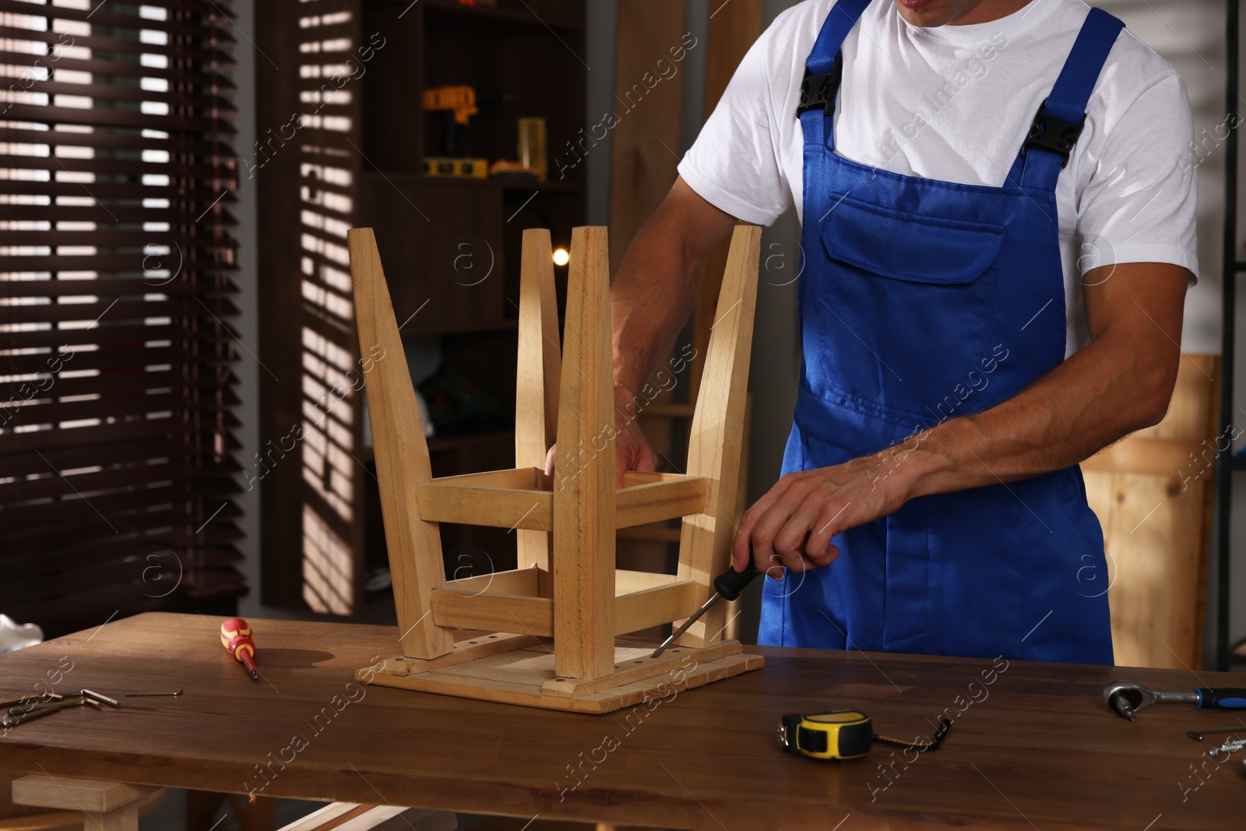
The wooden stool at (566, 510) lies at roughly 168 centimeters from the camera.
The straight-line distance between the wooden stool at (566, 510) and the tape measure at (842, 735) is 32 centimeters.
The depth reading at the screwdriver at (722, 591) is 179 centimeters.
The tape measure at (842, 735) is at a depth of 154 centimeters.
